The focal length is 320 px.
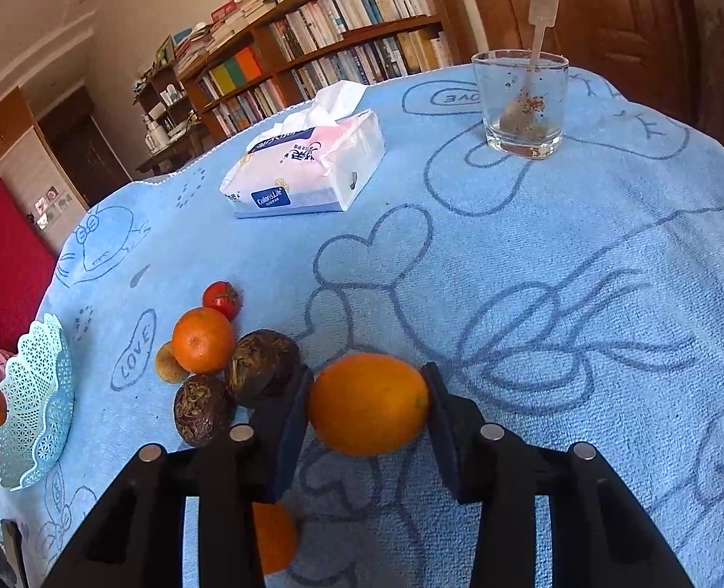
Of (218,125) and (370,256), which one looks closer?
(370,256)

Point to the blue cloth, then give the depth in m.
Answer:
(576, 285), 0.125 m

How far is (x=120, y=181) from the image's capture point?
159.30 inches

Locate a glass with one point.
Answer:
(523, 102)

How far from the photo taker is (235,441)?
72mm

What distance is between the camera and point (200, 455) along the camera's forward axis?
0.217ft

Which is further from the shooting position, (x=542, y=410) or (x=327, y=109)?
(x=327, y=109)

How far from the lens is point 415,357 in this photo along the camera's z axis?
136mm

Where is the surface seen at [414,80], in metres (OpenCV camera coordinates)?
(0.065, -0.267, 0.330)

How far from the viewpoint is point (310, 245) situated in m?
0.210

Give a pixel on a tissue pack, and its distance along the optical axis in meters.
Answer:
(305, 169), 0.205 meters

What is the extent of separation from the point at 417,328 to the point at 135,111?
13.235 ft

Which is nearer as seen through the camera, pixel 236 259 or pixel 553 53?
pixel 236 259

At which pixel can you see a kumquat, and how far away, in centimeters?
(368, 403), 9.6 centimeters

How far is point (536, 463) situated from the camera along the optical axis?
6.1 centimetres

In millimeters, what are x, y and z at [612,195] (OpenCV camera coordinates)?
(154, -61, 144)

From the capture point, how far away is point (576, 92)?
22.0cm

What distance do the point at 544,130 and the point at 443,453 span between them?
8.69 inches

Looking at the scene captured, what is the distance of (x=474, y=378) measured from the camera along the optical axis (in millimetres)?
121

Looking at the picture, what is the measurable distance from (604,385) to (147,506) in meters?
0.151

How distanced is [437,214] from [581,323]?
0.348 ft
